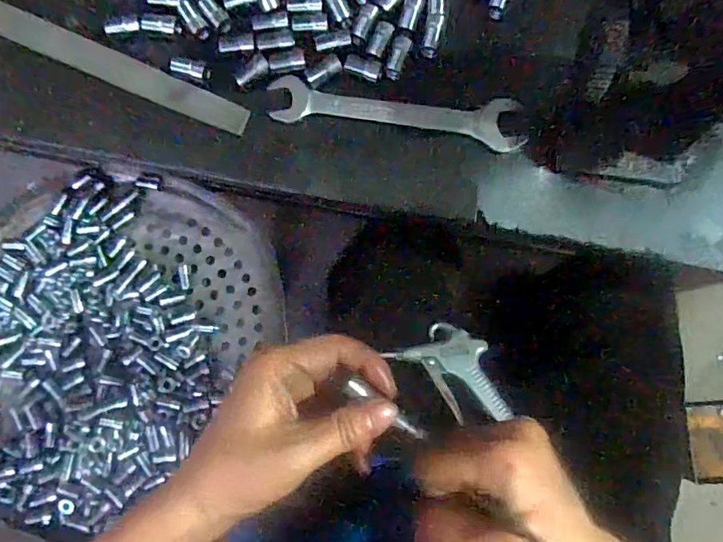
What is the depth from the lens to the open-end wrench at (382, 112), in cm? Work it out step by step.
Opposite edges: (268, 112), (527, 141)
True size across the view ≈ 18.4 cm
Apparent size = √((527 - 268)² + (141 - 112)²) = 261 px
Focal length ≈ 530 px
Depth = focal length × true size / apparent size = 530 × 18.4 / 261 = 37.4 cm
